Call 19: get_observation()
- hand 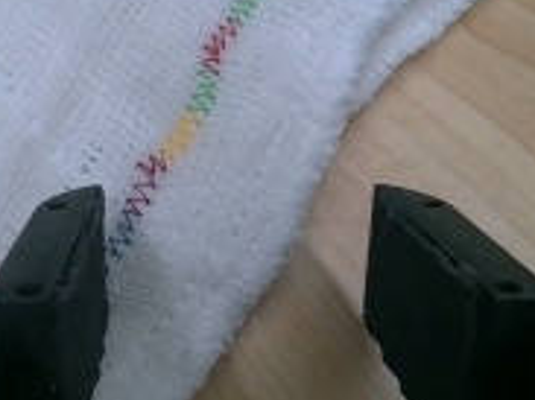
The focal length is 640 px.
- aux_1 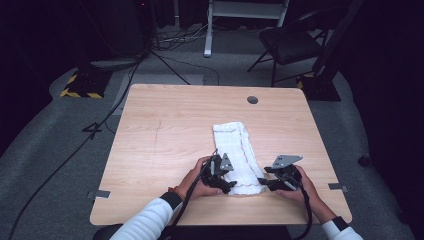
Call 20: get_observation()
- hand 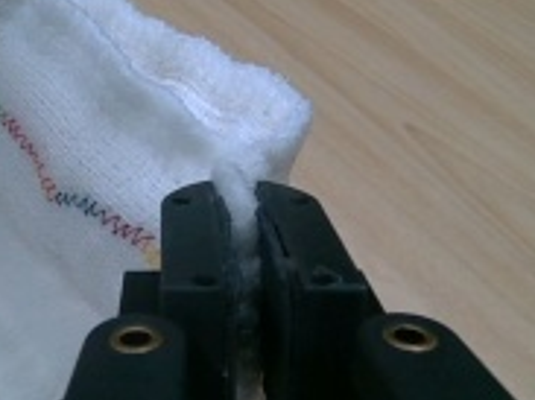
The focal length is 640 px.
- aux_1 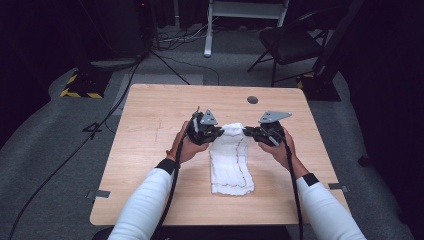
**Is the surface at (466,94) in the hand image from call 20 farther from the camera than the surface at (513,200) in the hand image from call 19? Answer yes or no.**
Yes

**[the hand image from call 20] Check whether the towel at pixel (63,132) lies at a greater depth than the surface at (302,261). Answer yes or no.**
Yes

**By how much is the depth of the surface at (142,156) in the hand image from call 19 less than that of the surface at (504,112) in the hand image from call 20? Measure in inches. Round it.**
7 inches

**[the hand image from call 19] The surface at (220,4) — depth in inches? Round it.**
Approximately 5 inches

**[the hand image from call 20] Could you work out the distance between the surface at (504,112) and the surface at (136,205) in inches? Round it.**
Approximately 9 inches

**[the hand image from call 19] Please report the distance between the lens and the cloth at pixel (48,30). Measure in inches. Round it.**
Approximately 4 inches

